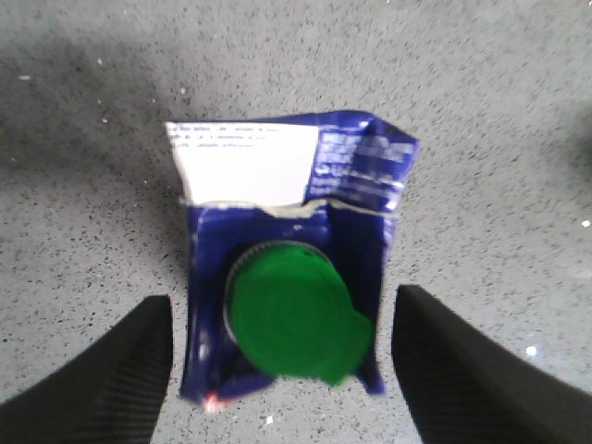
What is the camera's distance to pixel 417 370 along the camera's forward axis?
0.327ft

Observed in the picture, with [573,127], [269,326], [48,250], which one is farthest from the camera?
[573,127]

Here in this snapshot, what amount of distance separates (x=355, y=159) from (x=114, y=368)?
7.7 centimetres

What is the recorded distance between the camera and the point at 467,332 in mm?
89

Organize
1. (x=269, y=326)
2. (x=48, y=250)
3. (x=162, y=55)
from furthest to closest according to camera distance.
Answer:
(x=162, y=55) → (x=48, y=250) → (x=269, y=326)

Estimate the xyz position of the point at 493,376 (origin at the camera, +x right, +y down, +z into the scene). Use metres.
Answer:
(0.032, 0.028, 0.073)

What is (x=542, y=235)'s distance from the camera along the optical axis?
1.096 ft

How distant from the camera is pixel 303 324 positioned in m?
0.113

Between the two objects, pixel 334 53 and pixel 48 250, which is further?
pixel 334 53

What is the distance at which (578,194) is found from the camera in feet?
1.122

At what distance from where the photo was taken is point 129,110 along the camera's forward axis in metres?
0.316

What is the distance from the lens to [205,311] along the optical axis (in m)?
0.122

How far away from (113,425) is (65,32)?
31.6 cm

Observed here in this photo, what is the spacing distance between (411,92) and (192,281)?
0.882ft

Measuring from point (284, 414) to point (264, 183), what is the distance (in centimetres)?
22.9

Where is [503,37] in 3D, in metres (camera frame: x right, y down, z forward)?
(0.160, -0.127, 0.354)

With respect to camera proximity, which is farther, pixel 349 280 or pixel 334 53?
pixel 334 53

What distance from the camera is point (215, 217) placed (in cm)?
11.6

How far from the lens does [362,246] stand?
0.121 m

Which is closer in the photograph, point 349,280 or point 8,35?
point 349,280

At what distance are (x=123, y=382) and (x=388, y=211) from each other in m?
0.072

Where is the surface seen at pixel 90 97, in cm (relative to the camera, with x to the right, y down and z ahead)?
(-14.2, -7.1, 31.4)

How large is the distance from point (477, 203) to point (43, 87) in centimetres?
31.6
